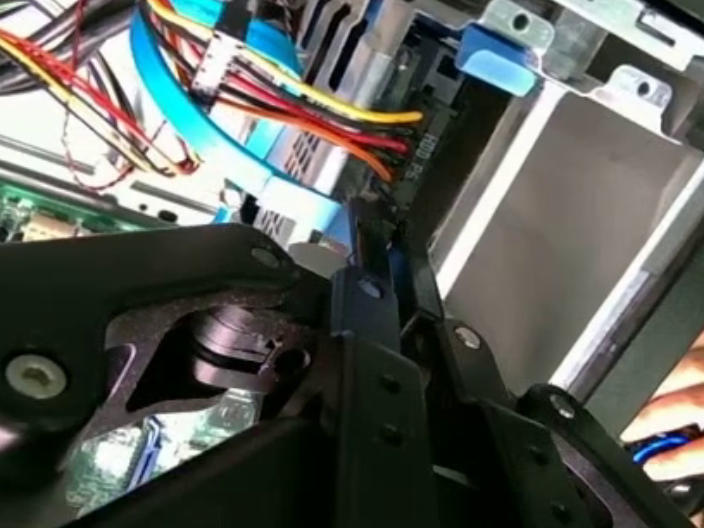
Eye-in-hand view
The camera's distance to point (128, 68) comes out to 265 mm.
The camera is separated from point (335, 2) by 222 mm.
In the real scene, point (622, 521) and point (594, 282) are separated by 122 mm, point to point.
The estimated depth of point (266, 237) from the camera is 119 mm.
